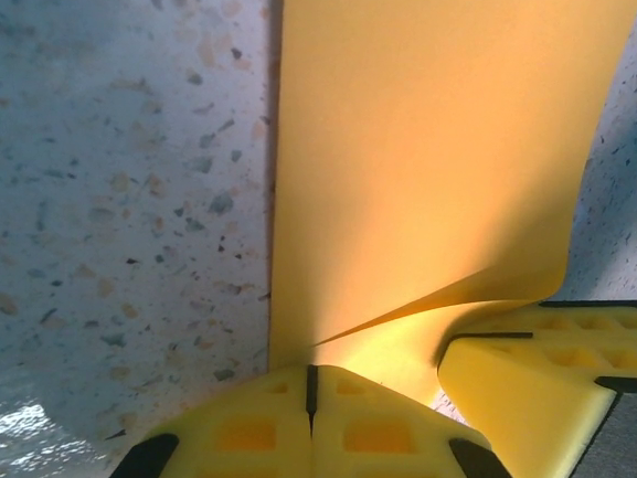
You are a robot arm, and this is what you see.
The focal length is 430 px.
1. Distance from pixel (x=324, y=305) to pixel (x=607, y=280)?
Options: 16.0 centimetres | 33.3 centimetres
16.0 centimetres
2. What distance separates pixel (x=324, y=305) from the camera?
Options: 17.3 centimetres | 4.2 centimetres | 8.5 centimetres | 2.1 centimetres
8.5 centimetres
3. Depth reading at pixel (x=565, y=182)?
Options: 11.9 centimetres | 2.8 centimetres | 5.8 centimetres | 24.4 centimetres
11.9 centimetres
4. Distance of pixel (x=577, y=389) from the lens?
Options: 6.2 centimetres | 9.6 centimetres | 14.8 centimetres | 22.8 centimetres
9.6 centimetres
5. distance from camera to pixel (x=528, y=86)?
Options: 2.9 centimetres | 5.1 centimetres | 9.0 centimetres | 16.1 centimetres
9.0 centimetres
